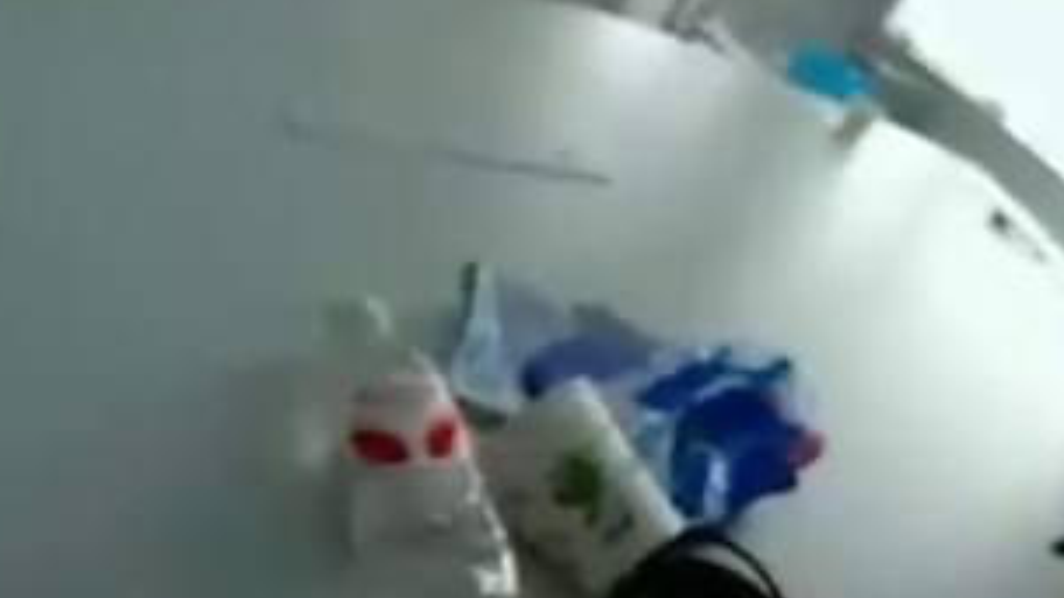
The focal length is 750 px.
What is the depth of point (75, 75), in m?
0.45
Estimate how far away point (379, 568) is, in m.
0.28
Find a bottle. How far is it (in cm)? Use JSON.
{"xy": [432, 561], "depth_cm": 27.0}
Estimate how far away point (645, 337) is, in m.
0.48
